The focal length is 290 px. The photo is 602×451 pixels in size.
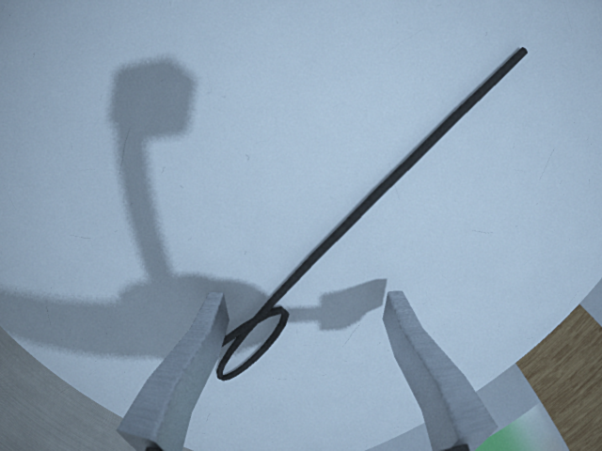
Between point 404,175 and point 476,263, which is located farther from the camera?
point 476,263

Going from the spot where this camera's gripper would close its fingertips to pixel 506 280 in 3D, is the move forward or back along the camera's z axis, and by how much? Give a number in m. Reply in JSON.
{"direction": "forward", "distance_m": 0.019}

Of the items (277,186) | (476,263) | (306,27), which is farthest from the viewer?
(476,263)

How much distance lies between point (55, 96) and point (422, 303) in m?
0.26

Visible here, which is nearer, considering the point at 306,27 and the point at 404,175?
the point at 306,27

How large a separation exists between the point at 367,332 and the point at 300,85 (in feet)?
0.51

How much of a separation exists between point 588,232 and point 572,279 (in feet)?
0.17

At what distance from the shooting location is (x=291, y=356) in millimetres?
187

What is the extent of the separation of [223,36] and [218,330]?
0.14 m

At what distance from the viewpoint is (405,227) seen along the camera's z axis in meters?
0.15

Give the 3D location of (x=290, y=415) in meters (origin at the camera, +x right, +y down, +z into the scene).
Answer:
(-0.011, 0.176, 0.226)

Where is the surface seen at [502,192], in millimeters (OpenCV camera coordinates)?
(120, -20, 142)

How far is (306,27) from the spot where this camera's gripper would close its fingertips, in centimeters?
14.0

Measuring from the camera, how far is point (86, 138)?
0.12 metres

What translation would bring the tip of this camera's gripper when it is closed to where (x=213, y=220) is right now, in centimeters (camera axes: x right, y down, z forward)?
(-4.7, -4.8, -1.2)

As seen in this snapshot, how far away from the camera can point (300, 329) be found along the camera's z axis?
17.6 cm

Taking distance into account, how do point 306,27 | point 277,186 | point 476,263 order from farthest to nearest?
1. point 476,263
2. point 277,186
3. point 306,27

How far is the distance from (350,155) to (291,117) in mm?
33

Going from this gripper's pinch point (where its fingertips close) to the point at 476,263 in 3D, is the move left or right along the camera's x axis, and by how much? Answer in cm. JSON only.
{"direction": "right", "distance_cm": 11.1}

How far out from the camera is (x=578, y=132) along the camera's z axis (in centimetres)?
12.5

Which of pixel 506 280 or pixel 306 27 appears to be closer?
pixel 306 27

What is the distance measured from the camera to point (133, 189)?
0.13 meters

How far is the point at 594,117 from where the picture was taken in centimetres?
12.0

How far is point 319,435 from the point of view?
0.822 feet

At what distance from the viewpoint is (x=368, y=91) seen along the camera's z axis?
0.388 feet

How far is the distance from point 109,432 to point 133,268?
43.4 cm

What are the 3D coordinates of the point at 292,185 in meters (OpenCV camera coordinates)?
(-0.004, -0.019, 0.136)
